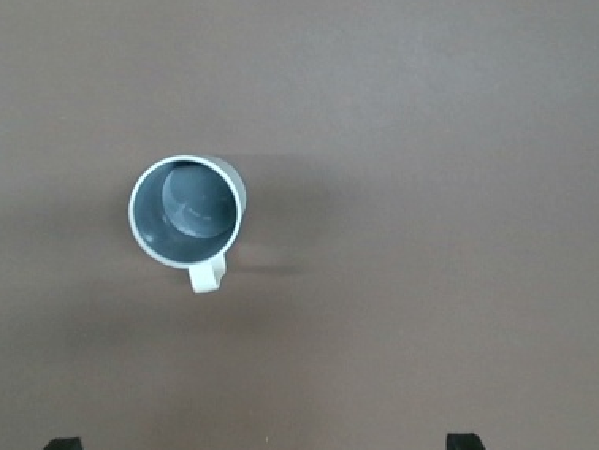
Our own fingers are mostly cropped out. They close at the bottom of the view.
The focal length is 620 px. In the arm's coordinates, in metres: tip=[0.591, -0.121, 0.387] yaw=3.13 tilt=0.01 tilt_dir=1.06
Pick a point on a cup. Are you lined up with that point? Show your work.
Cup: at (187, 200)
Spot straight below the gripper: (293, 234)
Offset right in the image ≈ -0.092 m
Offset up in the image ≈ 0.032 m
Image right, in the arm's axes = (cos(yaw), sin(yaw)) = (cos(3.13), sin(3.13)) = (-1.000, 0.012)
Image up, in the arm's axes = (-sin(yaw), cos(yaw)) = (-0.012, -1.000)
Move = offset right * image right + offset up * image up = -0.092 * (-1.000, 0.012) + 0.032 * (-0.012, -1.000) = (0.092, -0.033) m
New position = tip + move = (0.591, -0.121) + (0.092, -0.033) = (0.683, -0.154) m
Distance to move = sqrt(0.092^2 + (-0.033)^2) = 0.098 m
Lined up (within 0.02 m)? 0.098 >= 0.02, so no
